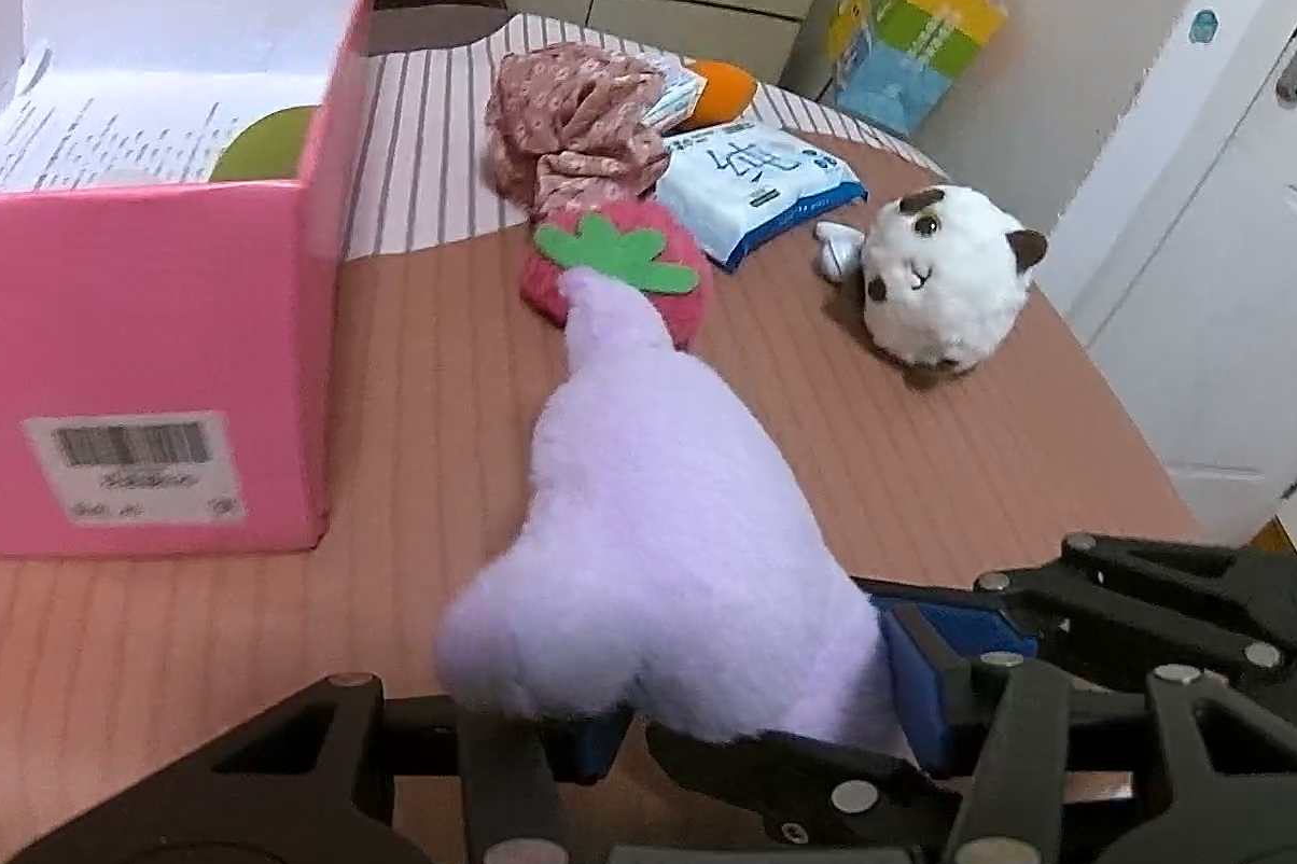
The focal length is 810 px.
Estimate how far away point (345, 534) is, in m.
0.19
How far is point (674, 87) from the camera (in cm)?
36.6
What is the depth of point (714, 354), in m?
0.29
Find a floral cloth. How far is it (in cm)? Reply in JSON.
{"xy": [576, 121], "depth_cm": 26.8}
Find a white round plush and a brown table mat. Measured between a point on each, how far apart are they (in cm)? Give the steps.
White round plush: at (948, 282), depth ~ 28.7 cm
Brown table mat: at (210, 638), depth ~ 15.7 cm
Gap across the image ~ 22.8 cm
Depth gap = 28.7 - 15.7 = 13.0 cm
Distance = sqrt(gap across the image**2 + depth gap**2) = sqrt(22.8**2 + 13.0**2) = 26.2 cm
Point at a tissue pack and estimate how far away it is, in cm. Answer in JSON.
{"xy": [759, 185], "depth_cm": 34.9}
